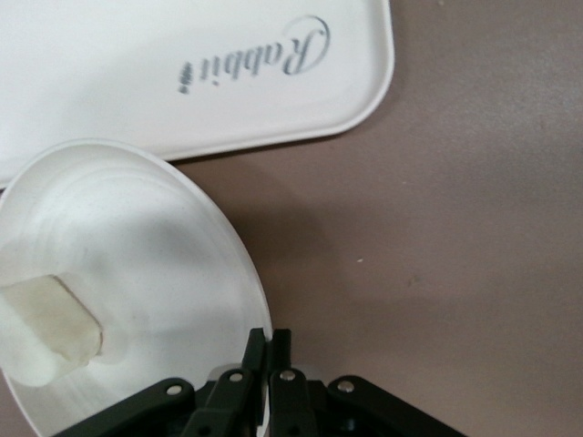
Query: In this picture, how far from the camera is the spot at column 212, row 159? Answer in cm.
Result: About 20.1 centimeters.
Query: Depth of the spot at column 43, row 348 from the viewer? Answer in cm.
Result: About 19.6 centimeters.
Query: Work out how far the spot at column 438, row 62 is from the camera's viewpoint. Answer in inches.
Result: About 6.7 inches.
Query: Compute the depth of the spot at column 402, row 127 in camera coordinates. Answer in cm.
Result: About 17.9 centimeters.
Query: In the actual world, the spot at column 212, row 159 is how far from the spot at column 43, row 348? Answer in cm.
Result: About 14.2 centimeters.
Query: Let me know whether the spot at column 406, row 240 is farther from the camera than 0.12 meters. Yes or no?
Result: Yes.
